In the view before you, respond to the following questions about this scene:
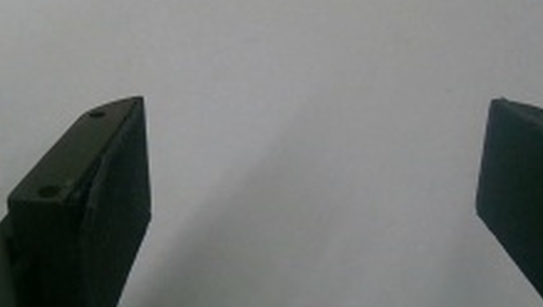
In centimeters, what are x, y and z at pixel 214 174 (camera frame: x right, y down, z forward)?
(-1.5, 0.5, 14.5)

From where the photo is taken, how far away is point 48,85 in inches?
5.86

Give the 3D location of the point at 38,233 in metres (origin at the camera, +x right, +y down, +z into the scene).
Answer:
(-0.030, 0.010, 0.068)

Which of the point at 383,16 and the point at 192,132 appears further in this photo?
the point at 383,16

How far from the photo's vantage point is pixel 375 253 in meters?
0.143

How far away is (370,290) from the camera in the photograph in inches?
5.44

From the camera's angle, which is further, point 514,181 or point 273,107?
point 273,107

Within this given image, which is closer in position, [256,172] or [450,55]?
[256,172]

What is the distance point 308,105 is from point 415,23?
0.182 ft

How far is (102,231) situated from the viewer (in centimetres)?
7.6

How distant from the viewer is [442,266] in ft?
0.476

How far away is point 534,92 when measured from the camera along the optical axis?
0.181 metres

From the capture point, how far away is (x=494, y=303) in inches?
5.63

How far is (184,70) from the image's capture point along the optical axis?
0.523ft

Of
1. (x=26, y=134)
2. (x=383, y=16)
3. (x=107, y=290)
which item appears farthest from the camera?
(x=383, y=16)

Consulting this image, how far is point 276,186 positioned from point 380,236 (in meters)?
0.031

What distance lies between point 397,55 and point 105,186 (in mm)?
126

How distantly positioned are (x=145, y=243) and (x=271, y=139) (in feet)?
0.150

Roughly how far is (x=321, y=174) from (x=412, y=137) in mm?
33

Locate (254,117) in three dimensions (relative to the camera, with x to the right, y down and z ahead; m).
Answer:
(-0.005, -0.011, 0.156)

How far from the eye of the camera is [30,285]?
0.068 m

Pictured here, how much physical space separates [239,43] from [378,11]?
0.053m

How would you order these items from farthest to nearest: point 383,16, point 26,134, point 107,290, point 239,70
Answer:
point 383,16, point 239,70, point 26,134, point 107,290
